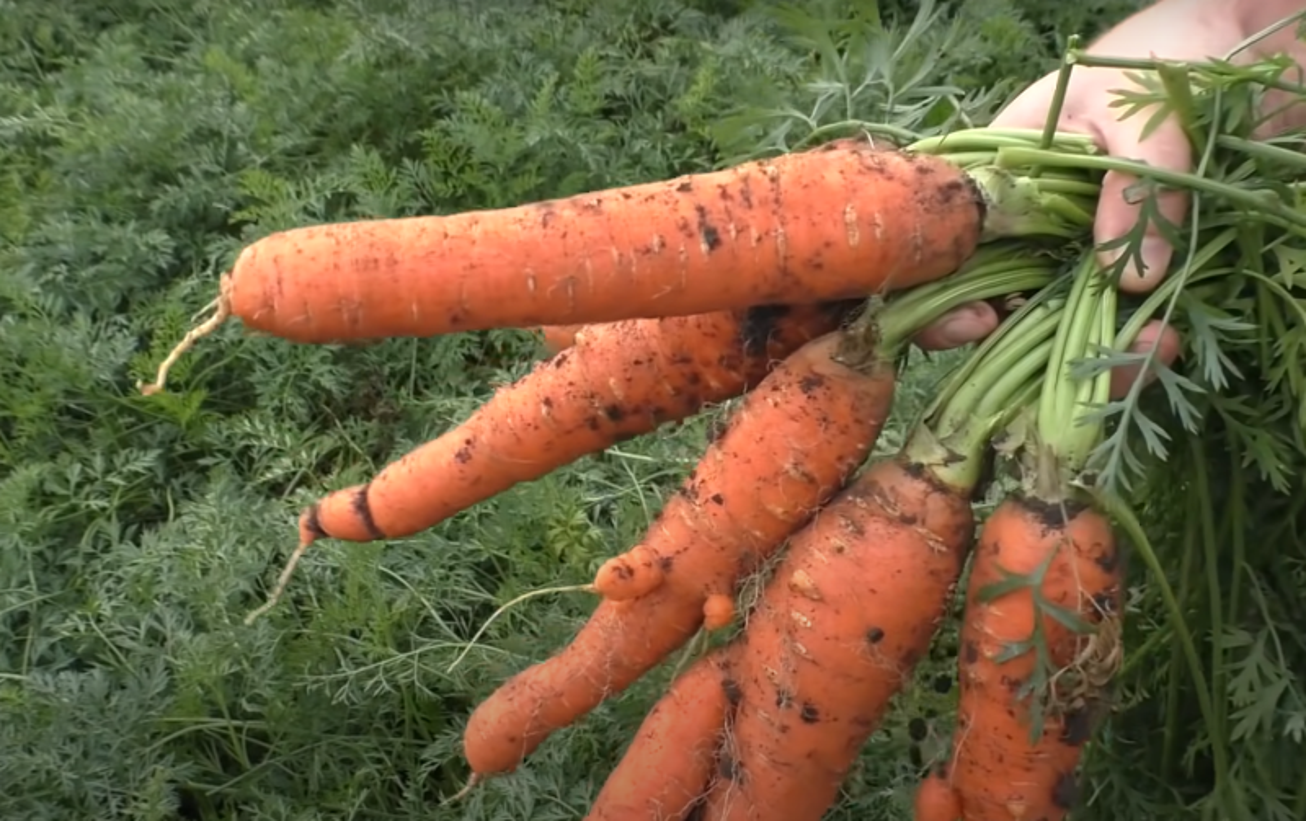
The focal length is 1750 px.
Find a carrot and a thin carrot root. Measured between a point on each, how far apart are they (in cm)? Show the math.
Carrot: at (619, 250), depth ≈ 46.3 cm
Thin carrot root: at (702, 541), depth ≈ 51.4 cm
Difference across the image ≈ 8.4 cm
Depth difference = 51.4 - 46.3 = 5.1 cm
Distance = sqrt(difference across the image^2 + depth difference^2) = sqrt(8.4^2 + 5.1^2) = 9.8 cm
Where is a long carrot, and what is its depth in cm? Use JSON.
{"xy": [568, 415], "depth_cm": 52.6}
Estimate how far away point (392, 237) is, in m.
0.462
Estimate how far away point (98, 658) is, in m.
0.667
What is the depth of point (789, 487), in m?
0.498
